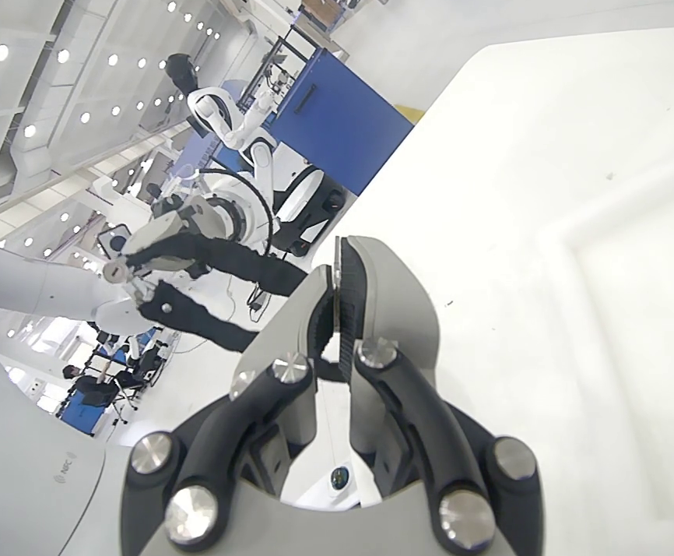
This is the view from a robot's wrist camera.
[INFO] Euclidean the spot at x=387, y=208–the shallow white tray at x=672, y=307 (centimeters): 49.6
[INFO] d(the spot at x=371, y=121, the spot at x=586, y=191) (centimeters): 172.7
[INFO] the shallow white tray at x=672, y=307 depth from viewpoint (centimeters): 26.1
